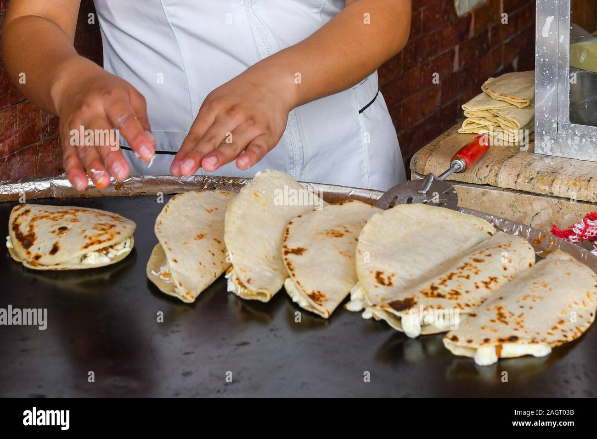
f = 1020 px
Prompt: Range to the red-handled spatula @ <436, 184>, in centimetres? Roughly is fine.
Response: 135 cm.

Prompt: Looking at the picture, what's the actual width of the stack of tortillas @ <503, 107>, in centimetres? Roughly is fine.
Response: 15 cm.

Prompt: Report the depth value at the stack of tortillas @ <503, 107>. Answer in centimetres. Roughly is fine.
Response: 172 cm.

Prompt: What distance is there between the red-handled spatula @ <436, 184> and the stack of tortillas @ <503, 107>, in centimetres? Roughly is fine.
Response: 43 cm.

